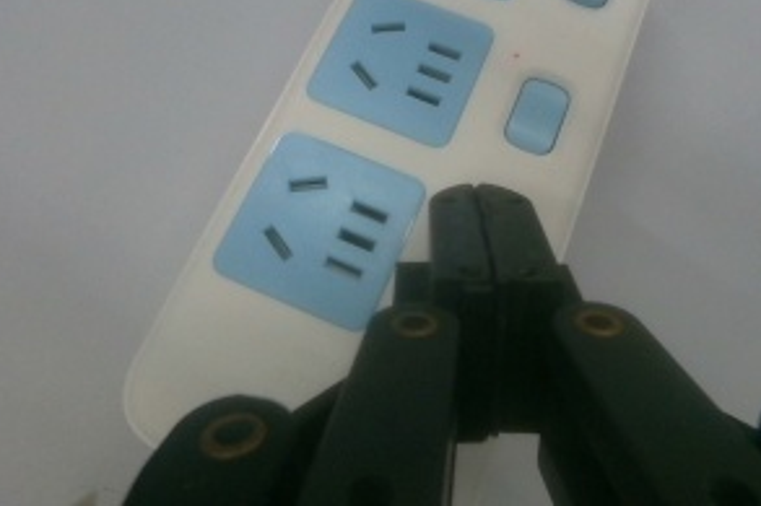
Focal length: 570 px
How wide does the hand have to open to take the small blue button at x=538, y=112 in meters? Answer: ~0.011 m.
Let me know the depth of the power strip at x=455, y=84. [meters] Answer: ~0.129 m.
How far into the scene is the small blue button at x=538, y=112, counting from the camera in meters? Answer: ~0.128 m.
